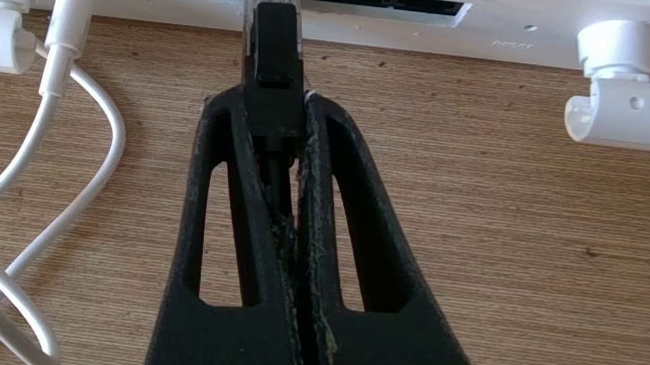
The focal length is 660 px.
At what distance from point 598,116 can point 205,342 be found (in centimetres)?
9.5

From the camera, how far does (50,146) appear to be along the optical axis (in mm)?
152

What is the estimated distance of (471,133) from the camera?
163 mm

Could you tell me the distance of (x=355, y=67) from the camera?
0.164 metres

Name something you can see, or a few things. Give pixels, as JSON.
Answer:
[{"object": "ethernet cable", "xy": [274, 59]}]

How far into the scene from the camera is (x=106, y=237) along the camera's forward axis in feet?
0.490

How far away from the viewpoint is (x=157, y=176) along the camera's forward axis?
0.504ft

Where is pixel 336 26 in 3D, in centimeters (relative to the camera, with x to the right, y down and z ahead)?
(0.2, -3.6, 15.3)

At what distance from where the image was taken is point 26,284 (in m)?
0.145

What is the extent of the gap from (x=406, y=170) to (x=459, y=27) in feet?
0.114

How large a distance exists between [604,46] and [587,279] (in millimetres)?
51

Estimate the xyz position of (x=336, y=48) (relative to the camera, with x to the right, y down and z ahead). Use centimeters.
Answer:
(0.2, -3.4, 16.5)

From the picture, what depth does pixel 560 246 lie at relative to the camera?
0.520ft

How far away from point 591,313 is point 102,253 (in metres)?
0.109

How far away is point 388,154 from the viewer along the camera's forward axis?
16.1 centimetres
